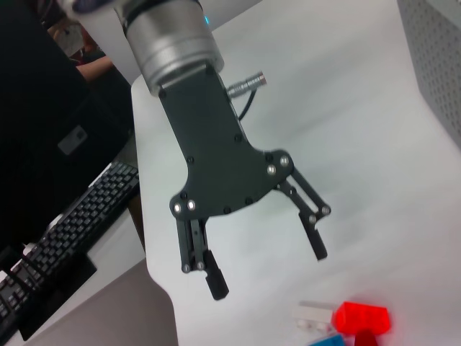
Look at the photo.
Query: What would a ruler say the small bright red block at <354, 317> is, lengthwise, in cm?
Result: Estimated 4cm.
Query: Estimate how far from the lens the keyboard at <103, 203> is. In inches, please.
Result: 34in, roughly.
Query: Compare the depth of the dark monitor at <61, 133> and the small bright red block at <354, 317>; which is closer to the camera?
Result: The small bright red block sits closer.
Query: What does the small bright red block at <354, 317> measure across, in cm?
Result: I'd put it at 2cm.
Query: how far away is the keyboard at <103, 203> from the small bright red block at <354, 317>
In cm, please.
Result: roughly 66cm
